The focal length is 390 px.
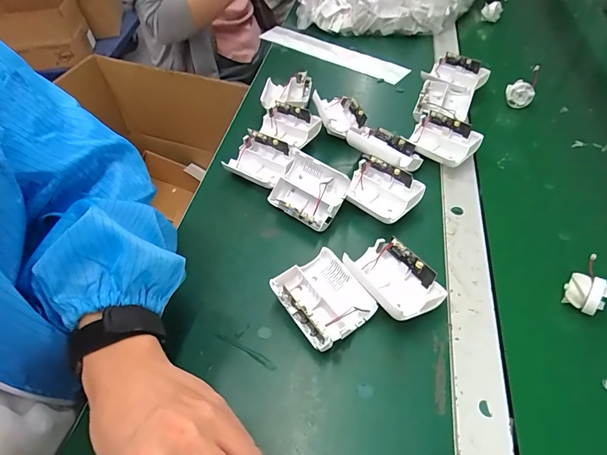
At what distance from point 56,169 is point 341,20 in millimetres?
605

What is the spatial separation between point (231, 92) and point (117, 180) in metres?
0.592

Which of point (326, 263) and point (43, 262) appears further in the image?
point (326, 263)

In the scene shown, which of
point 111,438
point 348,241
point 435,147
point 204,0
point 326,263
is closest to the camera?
point 111,438

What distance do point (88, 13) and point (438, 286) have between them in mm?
2290

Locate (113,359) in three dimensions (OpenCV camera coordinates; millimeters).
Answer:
(-127, 88, 258)

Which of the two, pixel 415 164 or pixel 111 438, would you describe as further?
pixel 415 164

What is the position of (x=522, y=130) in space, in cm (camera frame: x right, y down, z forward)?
(31.9, -14.1, 56.4)

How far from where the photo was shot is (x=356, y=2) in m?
0.700

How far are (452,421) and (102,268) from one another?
0.960 ft

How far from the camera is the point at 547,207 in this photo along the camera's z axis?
440 millimetres

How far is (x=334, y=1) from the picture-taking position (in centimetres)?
70.4

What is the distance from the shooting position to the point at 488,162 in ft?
1.672

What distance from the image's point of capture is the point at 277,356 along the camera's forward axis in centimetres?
34.5

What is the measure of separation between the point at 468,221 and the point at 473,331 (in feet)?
0.437

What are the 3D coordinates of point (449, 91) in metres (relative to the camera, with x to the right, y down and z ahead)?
(0.214, -0.199, 0.564)

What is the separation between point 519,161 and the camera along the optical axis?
1.677 ft

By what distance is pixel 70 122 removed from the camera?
0.312 m

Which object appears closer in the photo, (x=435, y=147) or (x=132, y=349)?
(x=132, y=349)

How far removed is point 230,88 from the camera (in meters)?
0.863

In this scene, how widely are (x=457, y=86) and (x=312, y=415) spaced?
485mm

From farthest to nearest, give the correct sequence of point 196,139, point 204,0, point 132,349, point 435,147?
point 196,139 → point 204,0 → point 435,147 → point 132,349

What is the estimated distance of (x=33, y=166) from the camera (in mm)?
277
